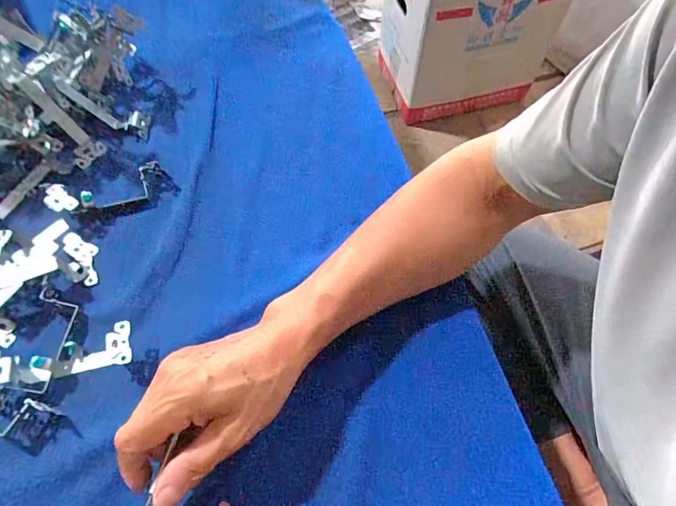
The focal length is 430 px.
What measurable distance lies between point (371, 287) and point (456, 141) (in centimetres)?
105.2

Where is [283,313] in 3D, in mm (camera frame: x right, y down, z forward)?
(-41, 46, 327)

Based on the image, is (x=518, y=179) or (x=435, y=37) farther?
(x=435, y=37)

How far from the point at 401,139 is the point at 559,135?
3.283ft

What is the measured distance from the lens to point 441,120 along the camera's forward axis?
50.77 inches

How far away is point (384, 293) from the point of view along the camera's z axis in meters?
0.350

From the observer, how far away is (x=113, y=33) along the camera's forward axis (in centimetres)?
44.4

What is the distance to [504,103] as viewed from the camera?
1.294 m

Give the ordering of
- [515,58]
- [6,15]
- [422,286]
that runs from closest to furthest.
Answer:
[422,286] < [6,15] < [515,58]

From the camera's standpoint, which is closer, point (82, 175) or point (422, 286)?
point (422, 286)

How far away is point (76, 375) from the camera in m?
0.351

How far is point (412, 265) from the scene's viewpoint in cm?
35.3

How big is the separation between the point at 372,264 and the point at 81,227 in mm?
278

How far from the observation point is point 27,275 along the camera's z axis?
35.7 centimetres

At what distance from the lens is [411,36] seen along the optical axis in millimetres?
1142

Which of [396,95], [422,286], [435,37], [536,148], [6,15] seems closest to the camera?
[536,148]

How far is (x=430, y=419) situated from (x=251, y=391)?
0.551ft

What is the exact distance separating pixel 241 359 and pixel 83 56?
0.352 m

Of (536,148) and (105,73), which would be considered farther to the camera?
(105,73)

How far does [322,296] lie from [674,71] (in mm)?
244

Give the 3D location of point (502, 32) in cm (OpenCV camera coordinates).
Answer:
(39.4, -52.8, 104.0)

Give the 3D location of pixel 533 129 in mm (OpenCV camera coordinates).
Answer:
(140, -89, 311)

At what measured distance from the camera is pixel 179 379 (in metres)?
0.269
